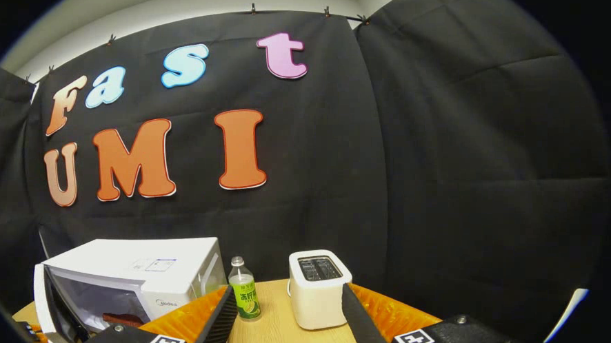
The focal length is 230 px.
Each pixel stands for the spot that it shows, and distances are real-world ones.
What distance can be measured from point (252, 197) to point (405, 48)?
2.882 ft

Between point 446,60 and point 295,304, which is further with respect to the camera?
point 446,60

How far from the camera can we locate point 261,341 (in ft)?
1.013

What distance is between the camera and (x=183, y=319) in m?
0.081

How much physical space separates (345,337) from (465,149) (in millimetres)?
639

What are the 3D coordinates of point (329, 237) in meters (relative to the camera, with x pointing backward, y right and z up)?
(-0.741, 0.090, -0.261)

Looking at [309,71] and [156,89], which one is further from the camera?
[309,71]

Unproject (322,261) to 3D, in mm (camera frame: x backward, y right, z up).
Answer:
(-456, 42, -228)

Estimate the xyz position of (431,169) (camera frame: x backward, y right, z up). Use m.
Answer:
(-0.642, 0.415, 0.015)

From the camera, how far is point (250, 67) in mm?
721

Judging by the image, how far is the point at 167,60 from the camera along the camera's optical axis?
635 millimetres

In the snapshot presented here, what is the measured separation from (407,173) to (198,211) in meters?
0.725

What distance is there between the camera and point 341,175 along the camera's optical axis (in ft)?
2.521

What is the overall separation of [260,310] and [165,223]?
0.441 metres

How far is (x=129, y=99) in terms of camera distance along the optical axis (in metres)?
0.588

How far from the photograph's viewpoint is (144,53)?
1.991ft

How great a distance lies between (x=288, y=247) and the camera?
2.291 feet

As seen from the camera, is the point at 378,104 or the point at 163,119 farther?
the point at 378,104

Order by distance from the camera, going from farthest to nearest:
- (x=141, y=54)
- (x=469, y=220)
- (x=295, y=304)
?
(x=141, y=54)
(x=469, y=220)
(x=295, y=304)

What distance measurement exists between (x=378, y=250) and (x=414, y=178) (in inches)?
13.81

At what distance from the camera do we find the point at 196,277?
26.7cm

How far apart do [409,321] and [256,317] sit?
46.7 centimetres

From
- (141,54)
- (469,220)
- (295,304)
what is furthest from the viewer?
(141,54)
